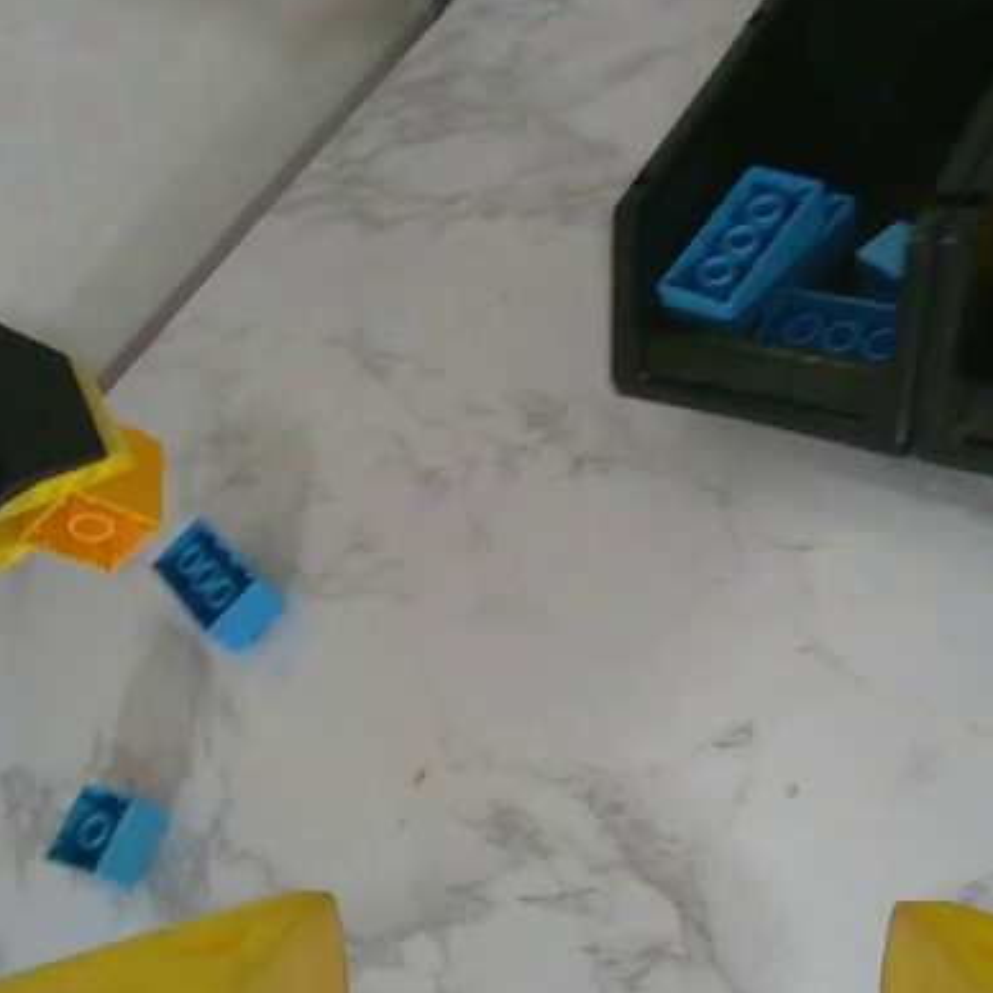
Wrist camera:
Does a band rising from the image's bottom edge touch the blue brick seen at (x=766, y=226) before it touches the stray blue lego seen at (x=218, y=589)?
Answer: no
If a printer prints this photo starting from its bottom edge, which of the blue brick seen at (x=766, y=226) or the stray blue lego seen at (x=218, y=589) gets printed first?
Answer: the stray blue lego
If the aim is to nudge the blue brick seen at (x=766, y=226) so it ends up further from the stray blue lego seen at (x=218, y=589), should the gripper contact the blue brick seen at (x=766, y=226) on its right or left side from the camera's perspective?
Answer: left
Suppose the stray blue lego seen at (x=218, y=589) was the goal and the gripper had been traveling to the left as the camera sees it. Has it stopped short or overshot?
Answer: stopped short
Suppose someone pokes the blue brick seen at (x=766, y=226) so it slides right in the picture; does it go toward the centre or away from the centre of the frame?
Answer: away from the centre
